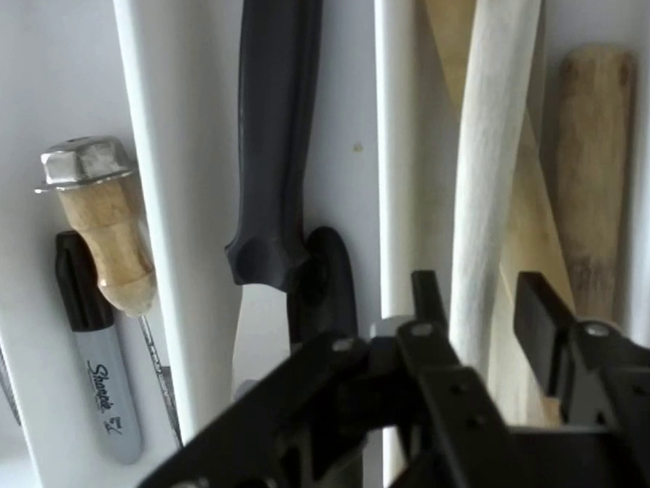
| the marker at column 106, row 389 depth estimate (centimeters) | 31 |
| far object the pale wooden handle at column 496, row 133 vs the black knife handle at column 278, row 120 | black knife handle |
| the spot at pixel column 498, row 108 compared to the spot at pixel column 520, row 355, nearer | spot at pixel column 498, row 108 |
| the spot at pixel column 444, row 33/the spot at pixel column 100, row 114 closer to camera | spot at pixel column 444, row 33 |
